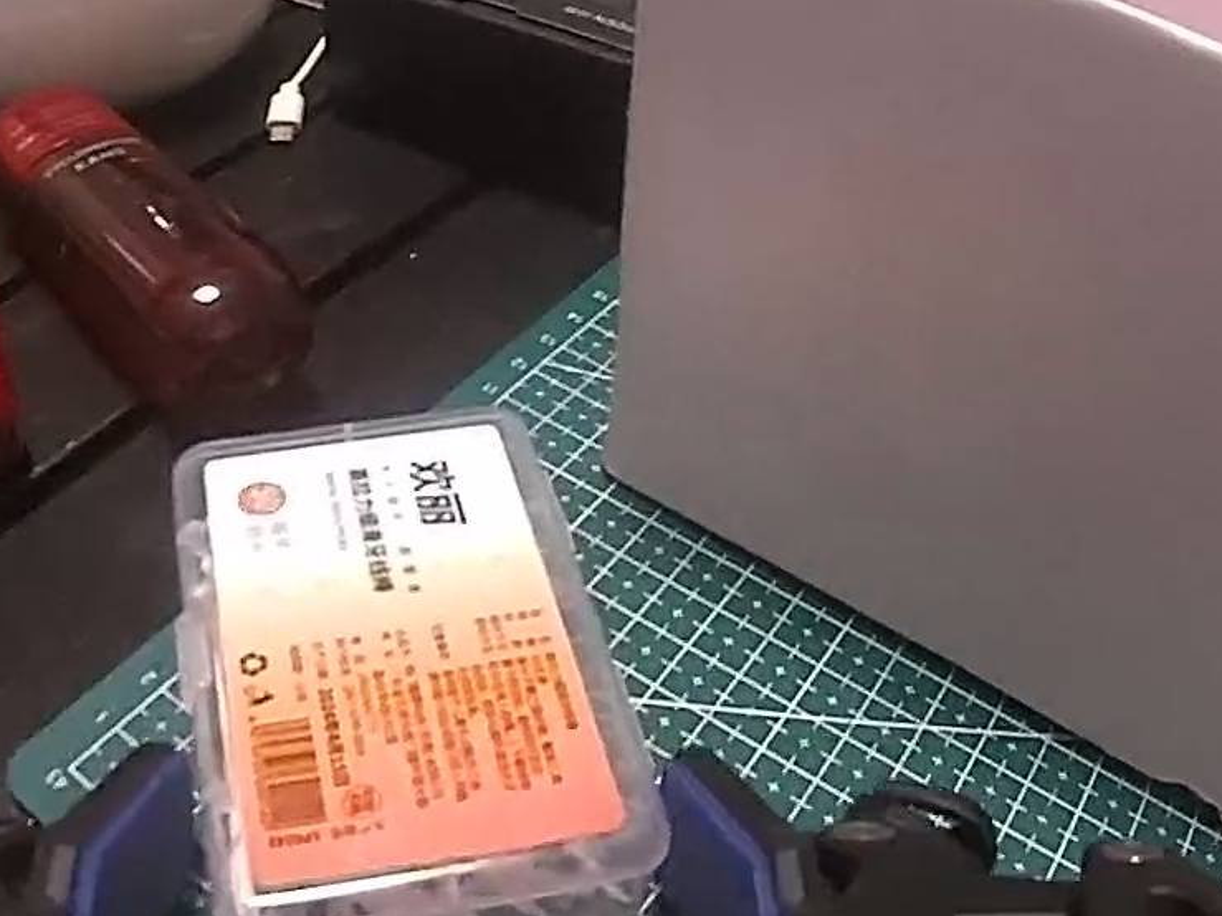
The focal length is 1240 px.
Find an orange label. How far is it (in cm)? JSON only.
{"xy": [396, 658], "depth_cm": 13.8}
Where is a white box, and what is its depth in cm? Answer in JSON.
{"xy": [1176, 271], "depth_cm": 12.9}
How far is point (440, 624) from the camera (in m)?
0.141
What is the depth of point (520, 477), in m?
0.157
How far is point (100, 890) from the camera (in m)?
0.099
